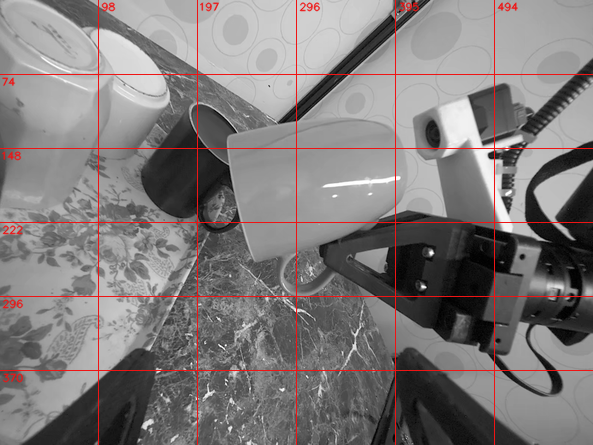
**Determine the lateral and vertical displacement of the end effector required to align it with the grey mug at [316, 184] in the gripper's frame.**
1.0 inches to the right / 1.7 inches up.

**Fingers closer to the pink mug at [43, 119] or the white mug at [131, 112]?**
The pink mug.

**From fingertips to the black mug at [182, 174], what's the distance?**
Approx. 8.2 inches.

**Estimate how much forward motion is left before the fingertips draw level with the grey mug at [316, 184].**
Approx. 2.9 inches.

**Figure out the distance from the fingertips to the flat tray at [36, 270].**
Approx. 7.4 inches.

